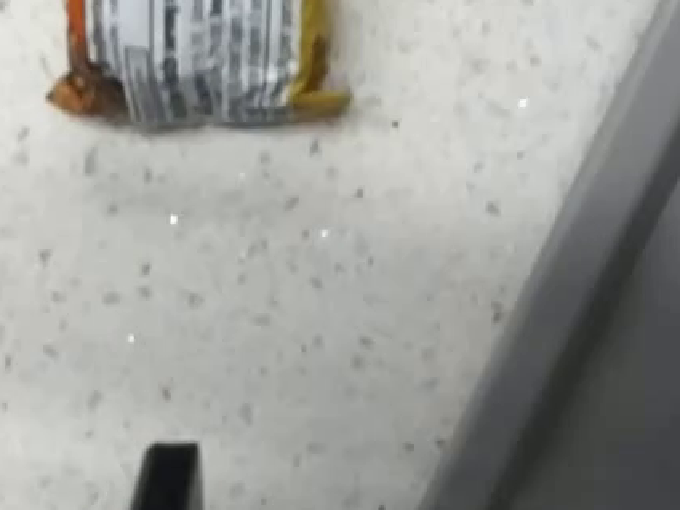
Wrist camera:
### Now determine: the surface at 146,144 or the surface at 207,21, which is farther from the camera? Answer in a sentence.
The surface at 146,144 is the farther one.

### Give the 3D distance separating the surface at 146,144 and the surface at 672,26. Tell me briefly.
Close to 9 cm.

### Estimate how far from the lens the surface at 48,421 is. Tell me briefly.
Estimated at 23 cm.

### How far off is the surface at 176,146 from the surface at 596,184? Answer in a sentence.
It's about 7 cm.

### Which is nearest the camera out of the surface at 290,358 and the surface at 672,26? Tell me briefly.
Closer: the surface at 672,26

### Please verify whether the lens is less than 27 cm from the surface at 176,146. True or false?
True

